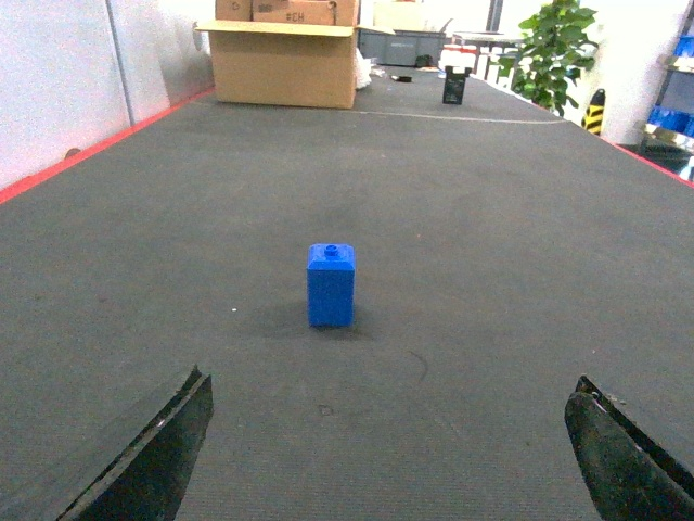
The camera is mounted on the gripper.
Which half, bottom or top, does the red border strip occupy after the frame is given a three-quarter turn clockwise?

Bottom

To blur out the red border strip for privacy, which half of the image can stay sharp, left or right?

Right

